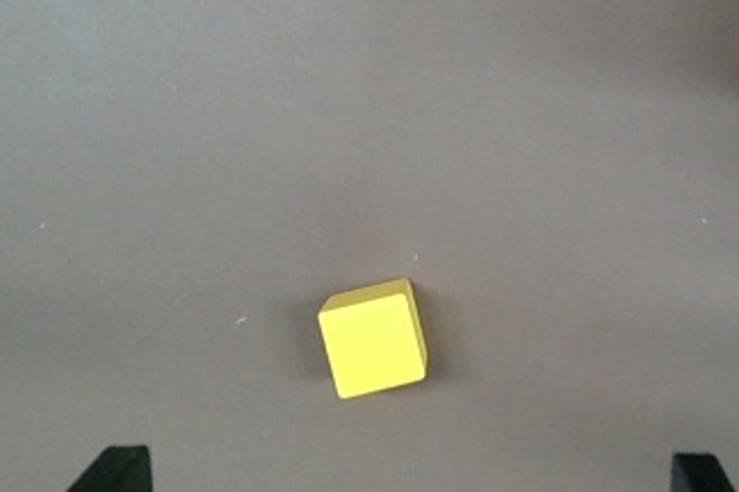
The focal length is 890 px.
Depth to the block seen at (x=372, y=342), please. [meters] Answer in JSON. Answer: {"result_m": 0.479}
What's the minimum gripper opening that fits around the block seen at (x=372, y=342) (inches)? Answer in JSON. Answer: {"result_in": 2.1}
